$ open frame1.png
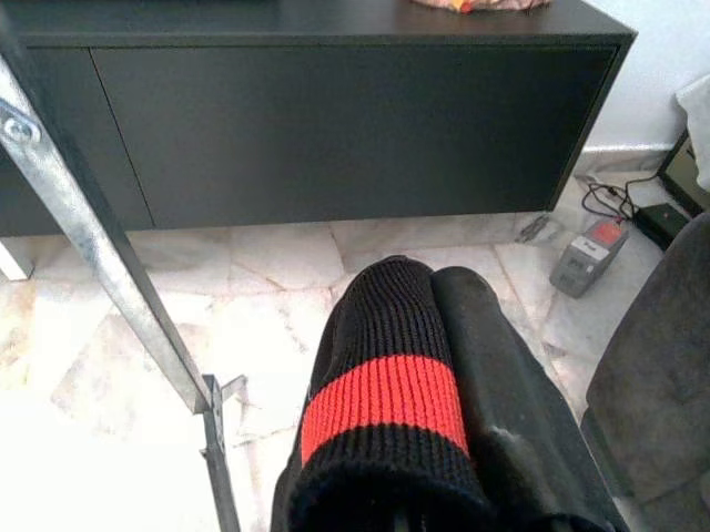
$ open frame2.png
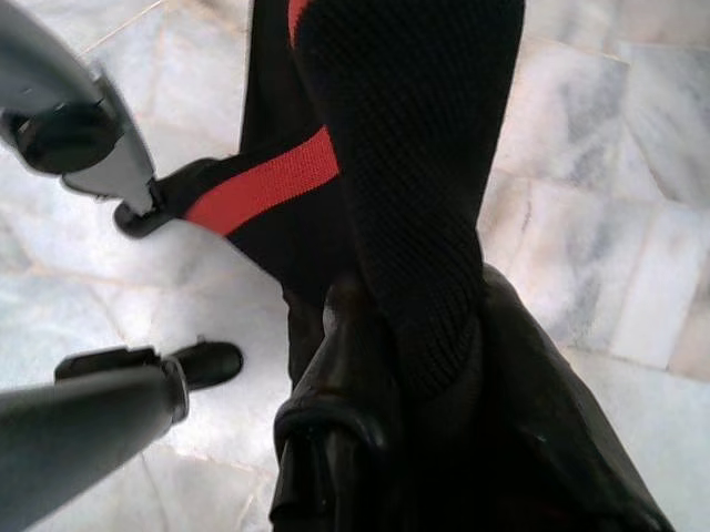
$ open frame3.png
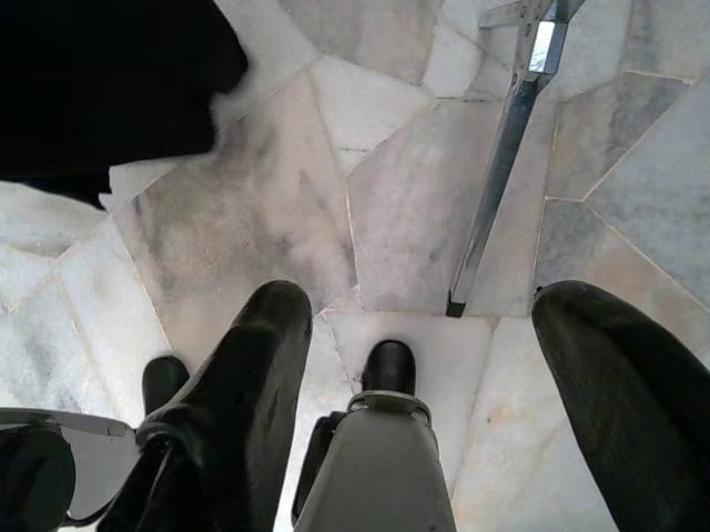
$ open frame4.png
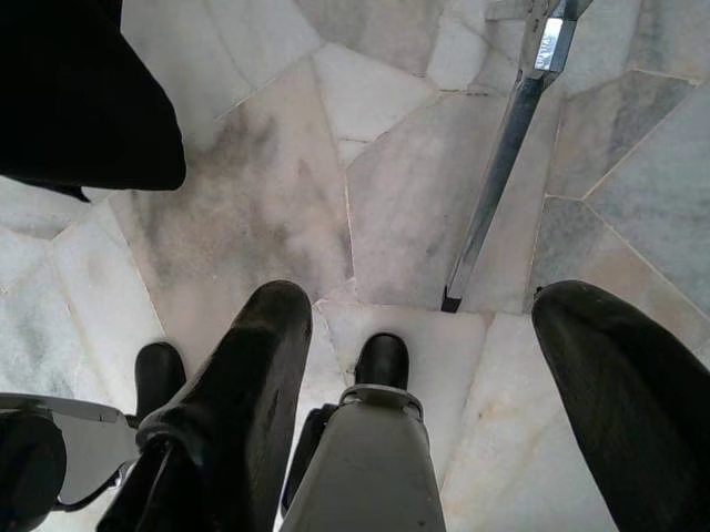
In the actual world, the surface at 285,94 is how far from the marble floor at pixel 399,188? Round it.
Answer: 9 inches
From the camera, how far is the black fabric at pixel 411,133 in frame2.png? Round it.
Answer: 2 inches
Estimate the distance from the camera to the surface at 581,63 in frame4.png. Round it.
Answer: 25 inches
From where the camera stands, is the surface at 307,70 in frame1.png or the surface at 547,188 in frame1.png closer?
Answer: the surface at 307,70 in frame1.png
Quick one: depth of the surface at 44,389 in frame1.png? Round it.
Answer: 33 inches
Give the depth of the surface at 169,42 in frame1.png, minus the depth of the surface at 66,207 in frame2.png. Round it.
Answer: -6 inches
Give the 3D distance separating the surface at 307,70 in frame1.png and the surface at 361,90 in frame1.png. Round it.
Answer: 3 inches
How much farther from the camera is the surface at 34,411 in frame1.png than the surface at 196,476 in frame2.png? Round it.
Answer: 4 inches
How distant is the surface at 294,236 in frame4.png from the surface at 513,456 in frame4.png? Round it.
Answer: 17 inches
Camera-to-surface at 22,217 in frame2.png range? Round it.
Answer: 29 inches
